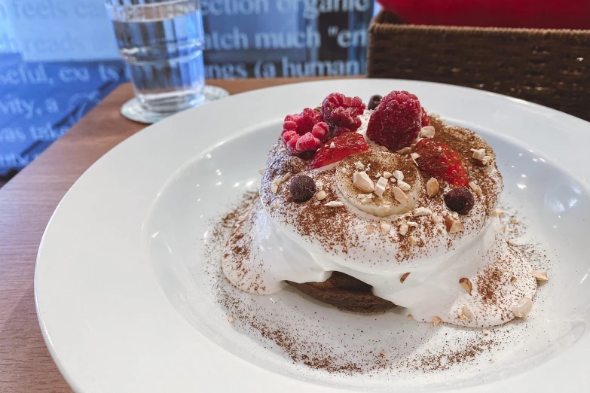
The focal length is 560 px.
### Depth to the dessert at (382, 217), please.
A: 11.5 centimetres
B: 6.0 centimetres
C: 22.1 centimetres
C

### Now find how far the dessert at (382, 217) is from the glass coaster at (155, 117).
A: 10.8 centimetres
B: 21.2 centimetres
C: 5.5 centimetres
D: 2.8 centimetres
B

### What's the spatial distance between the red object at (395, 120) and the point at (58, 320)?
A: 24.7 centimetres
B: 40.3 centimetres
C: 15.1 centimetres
C

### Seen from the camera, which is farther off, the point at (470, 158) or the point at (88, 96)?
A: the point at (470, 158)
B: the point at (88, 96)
B

